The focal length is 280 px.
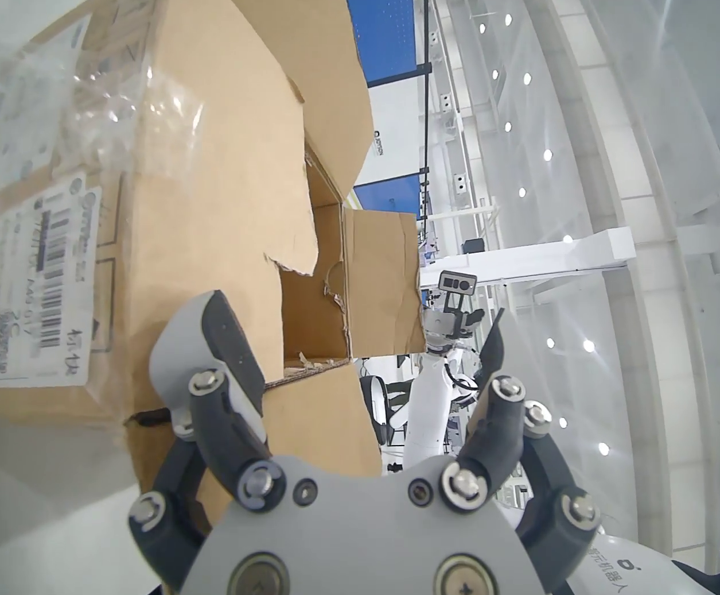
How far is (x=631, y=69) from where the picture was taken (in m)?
3.715

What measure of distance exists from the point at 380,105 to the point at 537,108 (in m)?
4.856

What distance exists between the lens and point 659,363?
12.519ft

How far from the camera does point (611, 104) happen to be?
4107 mm

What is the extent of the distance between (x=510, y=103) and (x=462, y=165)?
159.9 centimetres

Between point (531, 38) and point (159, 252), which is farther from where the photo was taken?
point (531, 38)

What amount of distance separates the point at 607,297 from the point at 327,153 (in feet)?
20.121

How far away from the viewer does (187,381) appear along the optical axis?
8.1cm

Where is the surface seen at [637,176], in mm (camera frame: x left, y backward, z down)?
(-4477, -4010, -1972)

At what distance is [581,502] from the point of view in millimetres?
58

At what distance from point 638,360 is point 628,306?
3.000ft

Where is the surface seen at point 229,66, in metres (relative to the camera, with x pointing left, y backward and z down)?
(0.076, -0.152, -0.133)

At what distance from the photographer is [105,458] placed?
0.690 ft

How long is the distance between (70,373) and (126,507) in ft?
0.725

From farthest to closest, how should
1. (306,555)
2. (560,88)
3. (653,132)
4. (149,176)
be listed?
(560,88)
(653,132)
(149,176)
(306,555)

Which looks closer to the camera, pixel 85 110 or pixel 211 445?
pixel 211 445

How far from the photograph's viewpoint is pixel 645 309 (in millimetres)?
3924

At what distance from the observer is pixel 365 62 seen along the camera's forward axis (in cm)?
196.8

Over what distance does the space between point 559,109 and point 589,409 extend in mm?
5660

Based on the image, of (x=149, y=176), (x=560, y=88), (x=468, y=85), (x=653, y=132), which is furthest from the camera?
(x=468, y=85)

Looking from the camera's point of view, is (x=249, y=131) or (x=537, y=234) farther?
(x=537, y=234)

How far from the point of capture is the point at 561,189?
4.938 metres

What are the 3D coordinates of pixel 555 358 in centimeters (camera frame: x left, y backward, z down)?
(-416.3, -563.1, 129.7)
